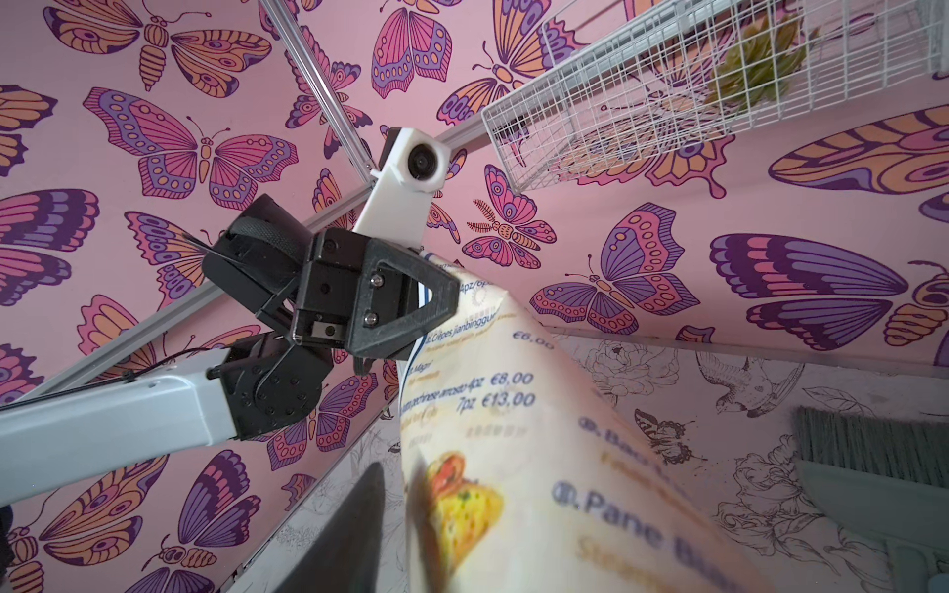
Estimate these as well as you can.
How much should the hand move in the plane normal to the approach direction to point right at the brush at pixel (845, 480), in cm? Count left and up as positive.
(-34.2, -19.1)
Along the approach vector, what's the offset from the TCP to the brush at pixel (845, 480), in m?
0.139
